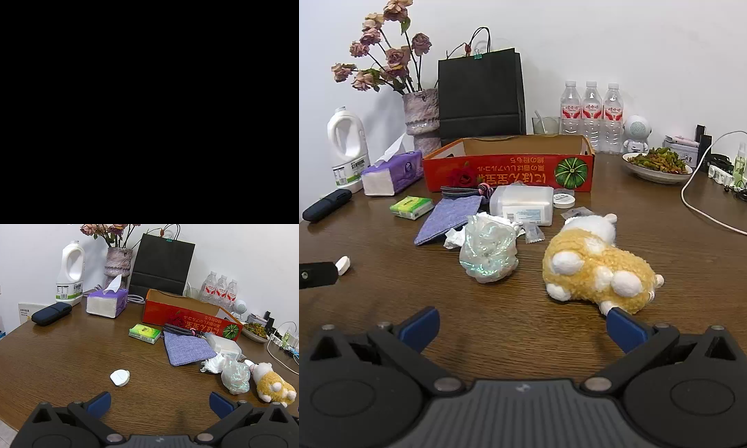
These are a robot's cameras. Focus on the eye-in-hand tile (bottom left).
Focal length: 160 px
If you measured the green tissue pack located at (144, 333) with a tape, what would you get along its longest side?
72 mm.

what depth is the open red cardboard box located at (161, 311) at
439 mm.

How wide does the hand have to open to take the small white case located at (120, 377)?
31 mm.

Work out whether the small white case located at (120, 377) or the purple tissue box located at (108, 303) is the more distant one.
The purple tissue box.

